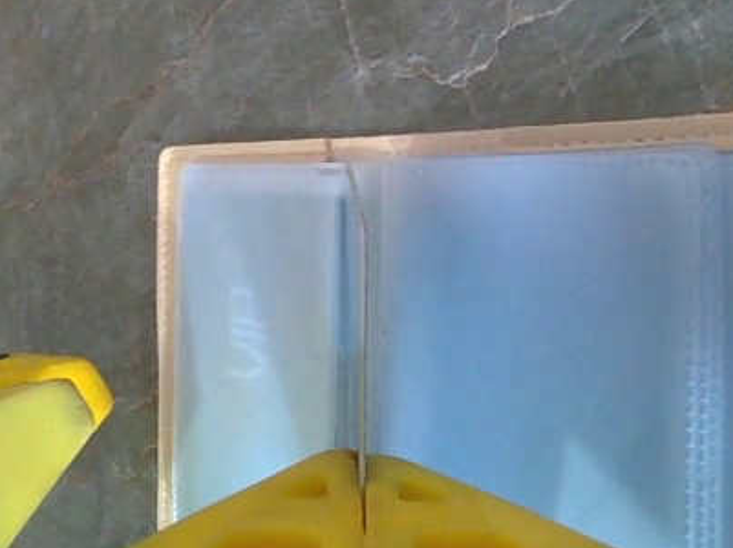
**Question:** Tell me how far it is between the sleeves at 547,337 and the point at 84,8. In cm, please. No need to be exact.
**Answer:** 20 centimeters

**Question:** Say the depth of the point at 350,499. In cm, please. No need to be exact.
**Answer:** 8 centimeters

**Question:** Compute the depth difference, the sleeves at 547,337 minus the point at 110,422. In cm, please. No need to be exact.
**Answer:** -11 centimeters

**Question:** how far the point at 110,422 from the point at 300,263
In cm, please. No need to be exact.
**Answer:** 11 centimeters

